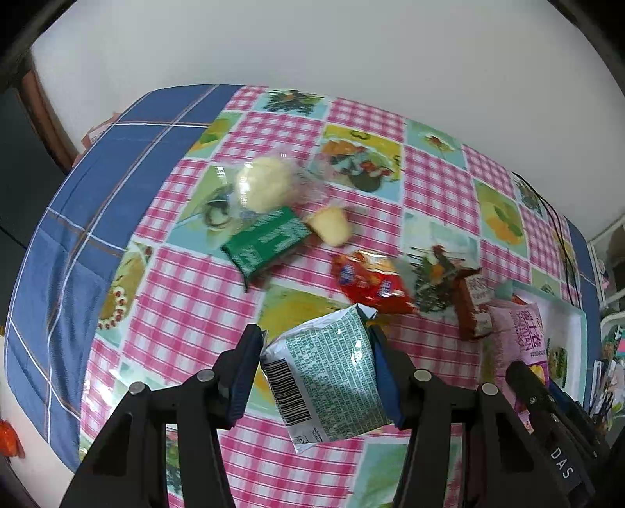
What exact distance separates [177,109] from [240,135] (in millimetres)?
187

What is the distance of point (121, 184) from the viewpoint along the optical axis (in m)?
0.250

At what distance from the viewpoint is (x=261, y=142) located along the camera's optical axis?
11.27 inches

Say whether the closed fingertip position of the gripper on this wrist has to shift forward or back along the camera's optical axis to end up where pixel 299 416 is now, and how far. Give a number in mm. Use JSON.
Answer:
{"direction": "back", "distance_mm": 37}

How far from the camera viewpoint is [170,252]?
0.220 m

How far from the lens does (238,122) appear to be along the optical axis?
304 mm

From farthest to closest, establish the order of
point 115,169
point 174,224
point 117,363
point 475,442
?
1. point 115,169
2. point 174,224
3. point 117,363
4. point 475,442

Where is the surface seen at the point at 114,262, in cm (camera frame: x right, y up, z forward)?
(-22.7, 0.8, 20.8)

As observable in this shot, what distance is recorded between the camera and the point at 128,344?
180 mm

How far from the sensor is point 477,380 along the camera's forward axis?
7.82 inches

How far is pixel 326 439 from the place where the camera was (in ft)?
0.299

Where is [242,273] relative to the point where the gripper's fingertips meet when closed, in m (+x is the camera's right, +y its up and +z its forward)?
(-0.058, 0.031, 0.066)

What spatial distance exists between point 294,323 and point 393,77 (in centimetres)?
40.2

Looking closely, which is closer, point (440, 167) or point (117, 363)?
point (117, 363)

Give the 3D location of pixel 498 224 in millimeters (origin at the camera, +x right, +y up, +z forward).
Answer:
(283, 68, 278)

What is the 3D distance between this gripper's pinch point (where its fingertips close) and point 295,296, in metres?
0.089

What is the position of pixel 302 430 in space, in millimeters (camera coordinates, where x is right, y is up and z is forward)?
(-4, -74, 92)

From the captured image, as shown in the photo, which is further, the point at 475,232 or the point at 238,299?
the point at 475,232

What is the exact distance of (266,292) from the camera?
21.6 cm

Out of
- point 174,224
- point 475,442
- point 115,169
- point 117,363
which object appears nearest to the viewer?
point 475,442

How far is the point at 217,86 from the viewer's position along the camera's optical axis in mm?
352

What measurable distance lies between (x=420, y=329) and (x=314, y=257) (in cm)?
12.8

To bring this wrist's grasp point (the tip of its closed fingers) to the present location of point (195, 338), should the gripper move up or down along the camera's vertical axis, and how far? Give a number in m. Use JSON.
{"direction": "down", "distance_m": 0.028}

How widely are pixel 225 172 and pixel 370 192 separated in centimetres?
17.7

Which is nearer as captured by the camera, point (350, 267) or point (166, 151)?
point (350, 267)

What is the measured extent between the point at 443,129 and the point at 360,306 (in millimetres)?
419

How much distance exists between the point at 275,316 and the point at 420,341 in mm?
142
